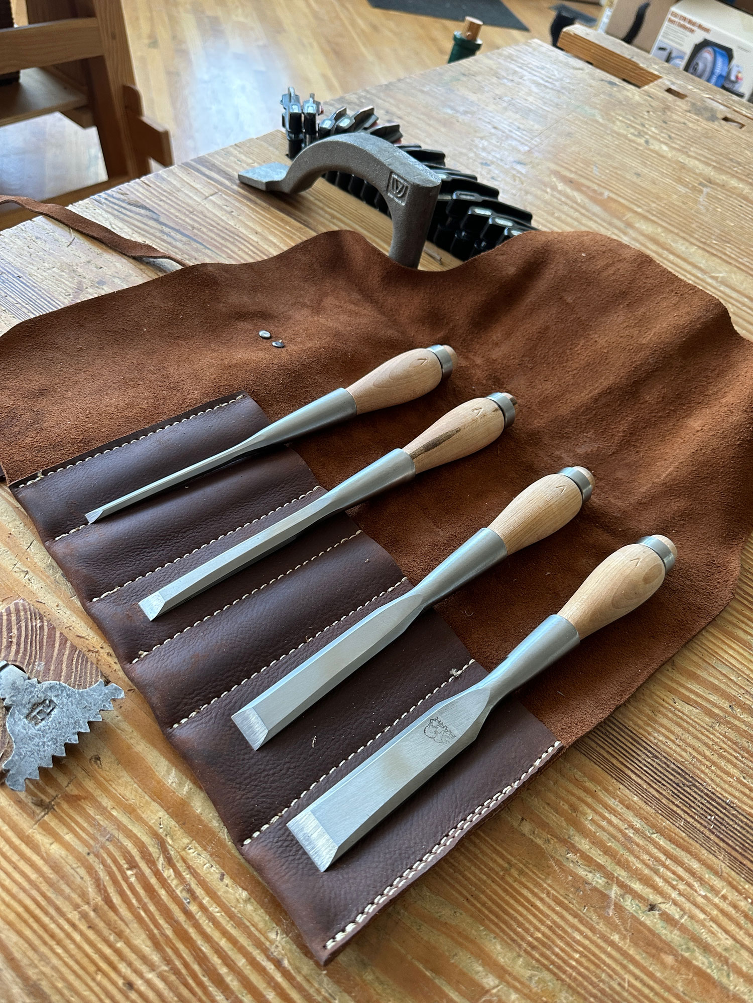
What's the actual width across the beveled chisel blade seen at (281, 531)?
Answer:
About 1.2 cm
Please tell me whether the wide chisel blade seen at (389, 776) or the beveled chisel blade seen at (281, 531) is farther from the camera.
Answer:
The beveled chisel blade
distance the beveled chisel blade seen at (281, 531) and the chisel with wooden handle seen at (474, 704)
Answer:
About 14.0 cm
